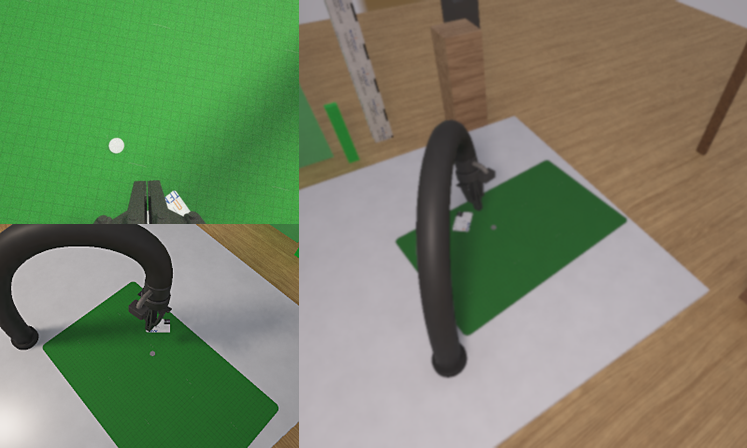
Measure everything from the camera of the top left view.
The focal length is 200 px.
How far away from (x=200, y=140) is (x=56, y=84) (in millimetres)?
191

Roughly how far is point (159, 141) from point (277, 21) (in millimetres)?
229

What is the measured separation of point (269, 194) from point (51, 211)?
10.29 inches

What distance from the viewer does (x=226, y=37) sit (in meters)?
0.264

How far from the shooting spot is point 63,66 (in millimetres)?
248

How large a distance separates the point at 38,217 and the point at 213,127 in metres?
0.233

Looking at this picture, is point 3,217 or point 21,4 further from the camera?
point 21,4

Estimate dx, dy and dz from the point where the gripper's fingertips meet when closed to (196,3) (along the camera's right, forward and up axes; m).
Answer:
(0.065, 0.125, 0.206)

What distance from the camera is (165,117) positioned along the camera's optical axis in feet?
0.815

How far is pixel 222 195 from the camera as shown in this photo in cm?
24.2

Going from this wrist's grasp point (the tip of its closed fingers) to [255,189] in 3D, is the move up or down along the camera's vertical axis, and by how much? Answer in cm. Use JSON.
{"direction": "down", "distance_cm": 3.5}

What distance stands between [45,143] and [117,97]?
10.0cm

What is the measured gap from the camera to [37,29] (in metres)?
0.251

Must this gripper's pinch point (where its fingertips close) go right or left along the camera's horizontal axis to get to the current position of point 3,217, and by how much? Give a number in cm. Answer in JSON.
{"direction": "left", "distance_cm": 16.4}

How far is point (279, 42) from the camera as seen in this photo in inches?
10.55

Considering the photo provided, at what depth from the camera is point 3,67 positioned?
24.3 cm

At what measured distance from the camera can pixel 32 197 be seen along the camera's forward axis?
230 millimetres

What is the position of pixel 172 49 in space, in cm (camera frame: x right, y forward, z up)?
(3.1, 25.8, 8.2)

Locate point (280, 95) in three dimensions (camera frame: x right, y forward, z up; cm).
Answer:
(17.1, 26.0, 2.1)

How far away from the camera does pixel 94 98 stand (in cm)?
24.6

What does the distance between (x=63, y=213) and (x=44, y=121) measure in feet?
0.363

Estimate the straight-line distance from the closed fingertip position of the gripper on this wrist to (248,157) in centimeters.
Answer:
16.5

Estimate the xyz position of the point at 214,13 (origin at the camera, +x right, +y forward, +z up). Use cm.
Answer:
(8.7, 26.7, 13.2)

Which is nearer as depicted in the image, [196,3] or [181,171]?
[181,171]
